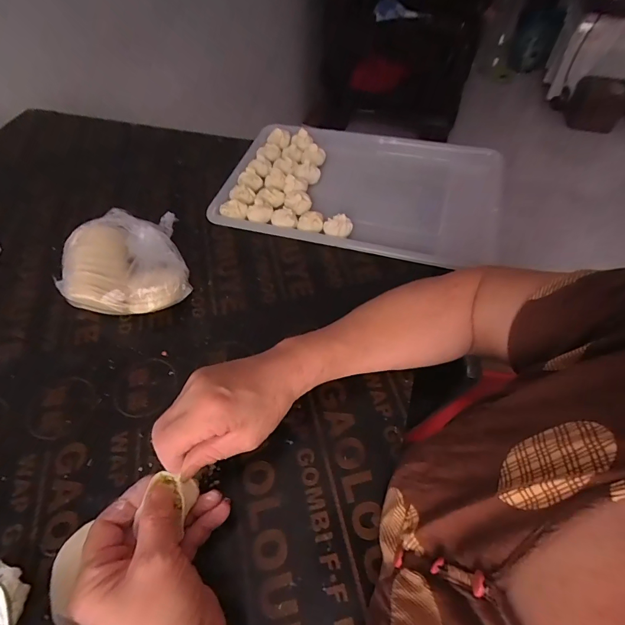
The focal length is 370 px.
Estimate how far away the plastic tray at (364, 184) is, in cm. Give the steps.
Opposite edges: (213, 197), (500, 230)
Real size: about 40.5 cm
Size in pixels = sqrt((500 - 213)^2 + (230 - 197)^2) = 289 px
Depth = focal length * real size / size in pixels = 370 * 40.5 / 289 = 51.9 cm
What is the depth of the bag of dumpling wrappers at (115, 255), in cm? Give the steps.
Opposite edges: (54, 281), (189, 281)
Real size: about 16.0 cm
Size in pixels = 189 - 54 = 135 px
Depth = focal length * real size / size in pixels = 370 * 16.0 / 135 = 43.9 cm
